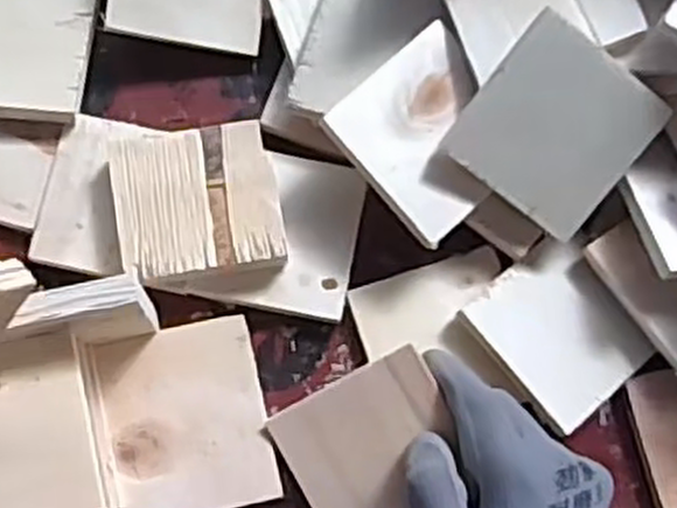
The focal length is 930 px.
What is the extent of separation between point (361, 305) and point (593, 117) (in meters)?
0.160

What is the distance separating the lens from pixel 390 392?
496mm

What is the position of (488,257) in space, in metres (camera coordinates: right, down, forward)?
(0.085, 0.003, 0.545)

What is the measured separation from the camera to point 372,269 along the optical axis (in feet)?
1.771

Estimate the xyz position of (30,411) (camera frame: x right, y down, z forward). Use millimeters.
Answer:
(-151, 78, 445)

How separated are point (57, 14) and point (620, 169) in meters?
0.334

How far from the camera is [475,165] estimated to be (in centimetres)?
50.8

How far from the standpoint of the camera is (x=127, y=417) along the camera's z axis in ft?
1.622

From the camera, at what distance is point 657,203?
519mm

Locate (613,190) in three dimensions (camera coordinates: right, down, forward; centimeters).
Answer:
(15.0, -3.4, 53.0)

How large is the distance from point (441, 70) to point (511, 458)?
213mm

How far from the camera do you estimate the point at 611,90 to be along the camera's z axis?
501mm

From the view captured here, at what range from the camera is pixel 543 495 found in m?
0.449

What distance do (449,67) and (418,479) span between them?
22.4 centimetres

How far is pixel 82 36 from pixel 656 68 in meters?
0.321

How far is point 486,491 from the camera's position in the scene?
0.454 meters

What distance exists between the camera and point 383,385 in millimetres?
497

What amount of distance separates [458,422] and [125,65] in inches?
11.38
